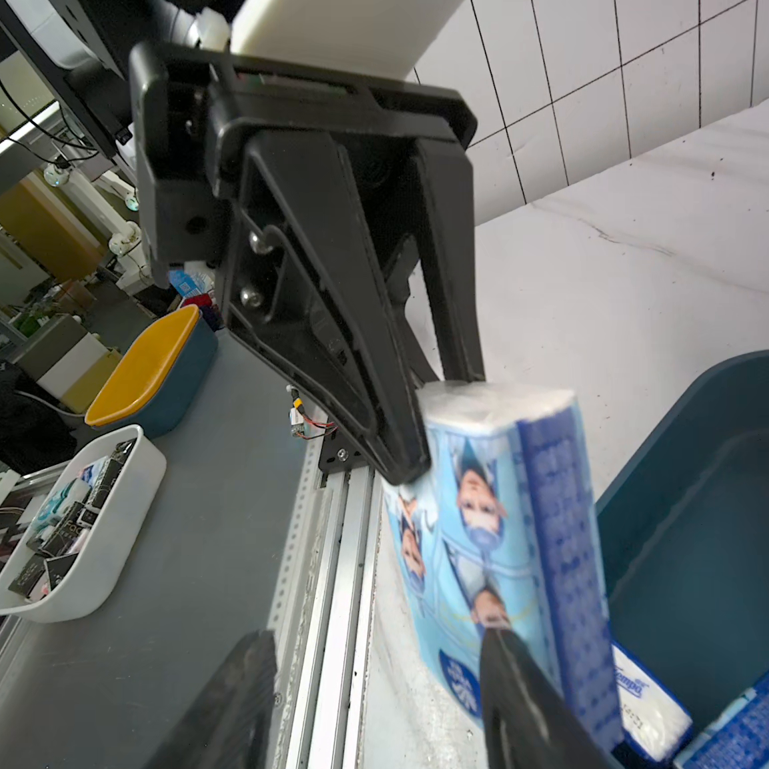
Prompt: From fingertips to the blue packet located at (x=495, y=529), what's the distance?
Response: 37 mm

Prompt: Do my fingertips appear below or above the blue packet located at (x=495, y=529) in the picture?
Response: below

